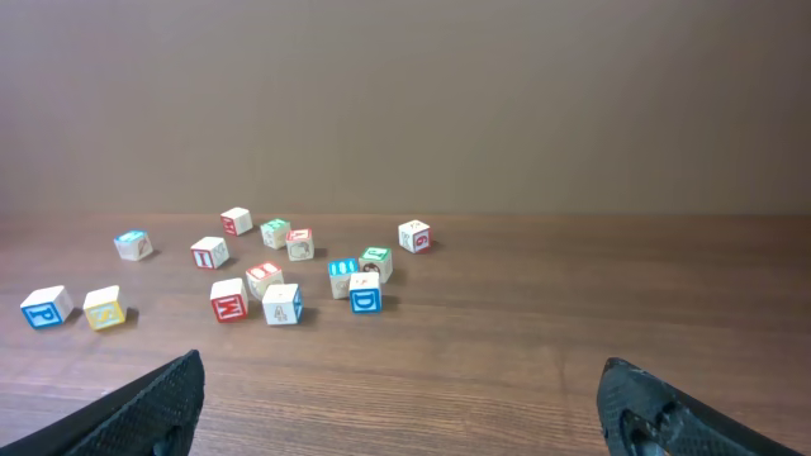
From the wrist camera view, is the yellow-edged cube on the gripper's left side?

Yes.

